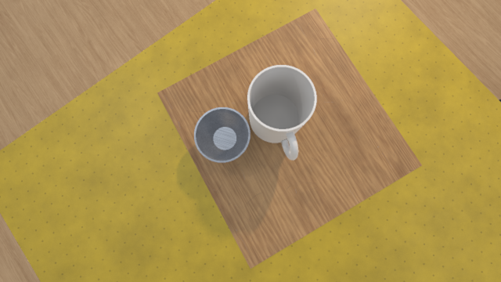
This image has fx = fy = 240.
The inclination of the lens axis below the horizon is 81 degrees.
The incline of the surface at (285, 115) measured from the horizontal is 0 degrees.
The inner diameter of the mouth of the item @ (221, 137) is 0.07 m.
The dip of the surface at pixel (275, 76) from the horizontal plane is 90 degrees.
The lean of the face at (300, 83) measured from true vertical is 0 degrees.
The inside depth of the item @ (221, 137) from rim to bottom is 0.03 m.
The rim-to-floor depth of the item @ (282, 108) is 0.10 m.
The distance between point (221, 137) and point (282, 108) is 0.11 m.
